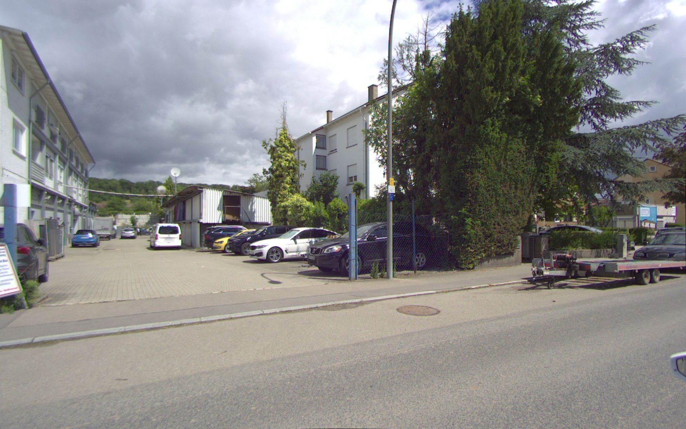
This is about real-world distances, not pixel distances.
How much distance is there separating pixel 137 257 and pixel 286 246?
25.6 ft

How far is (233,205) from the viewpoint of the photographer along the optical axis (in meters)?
28.5

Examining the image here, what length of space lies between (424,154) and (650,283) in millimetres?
7872

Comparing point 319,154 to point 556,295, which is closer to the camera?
point 556,295

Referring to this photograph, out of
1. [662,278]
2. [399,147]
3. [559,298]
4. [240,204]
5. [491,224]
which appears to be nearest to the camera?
[559,298]

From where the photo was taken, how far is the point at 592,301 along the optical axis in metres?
6.87

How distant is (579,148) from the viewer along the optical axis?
14008 mm

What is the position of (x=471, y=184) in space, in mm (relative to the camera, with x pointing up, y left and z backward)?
(1029, -4111, -11470)

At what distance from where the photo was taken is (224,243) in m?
20.2

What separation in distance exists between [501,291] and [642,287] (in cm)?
357

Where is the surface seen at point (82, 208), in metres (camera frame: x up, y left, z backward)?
(1.01, 33.71, -45.04)

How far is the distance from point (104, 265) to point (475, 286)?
44.1 feet

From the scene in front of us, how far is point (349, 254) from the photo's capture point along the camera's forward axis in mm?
9756

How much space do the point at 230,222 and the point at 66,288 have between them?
20940mm

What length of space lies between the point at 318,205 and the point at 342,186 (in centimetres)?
627

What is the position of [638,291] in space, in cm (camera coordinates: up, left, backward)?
(-161, -659, -790)

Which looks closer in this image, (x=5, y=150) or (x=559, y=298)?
(x=559, y=298)

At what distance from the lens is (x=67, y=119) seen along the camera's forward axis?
92.4 feet

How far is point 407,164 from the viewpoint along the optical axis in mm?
13866

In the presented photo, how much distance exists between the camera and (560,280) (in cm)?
957

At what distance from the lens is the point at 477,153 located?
11.4 meters

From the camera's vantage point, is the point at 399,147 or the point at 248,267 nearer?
the point at 248,267

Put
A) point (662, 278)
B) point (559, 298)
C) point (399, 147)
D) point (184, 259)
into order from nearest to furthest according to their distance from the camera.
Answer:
point (559, 298), point (662, 278), point (399, 147), point (184, 259)
